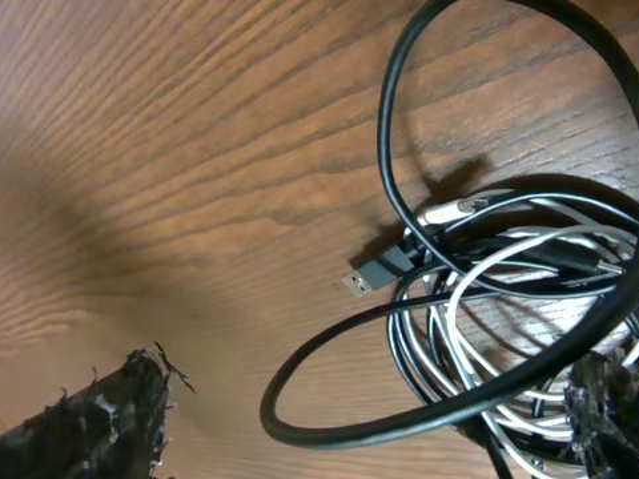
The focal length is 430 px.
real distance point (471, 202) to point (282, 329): 14.4 centimetres
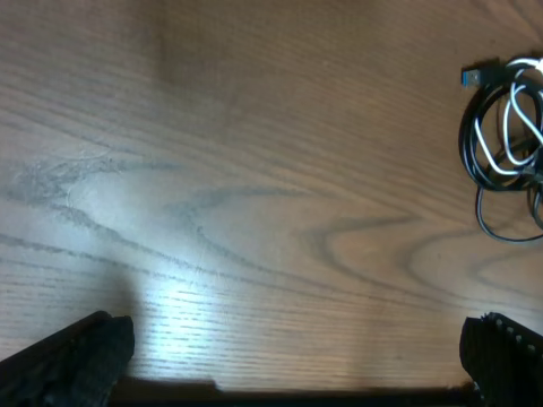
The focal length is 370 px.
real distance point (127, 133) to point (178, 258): 9.7 centimetres
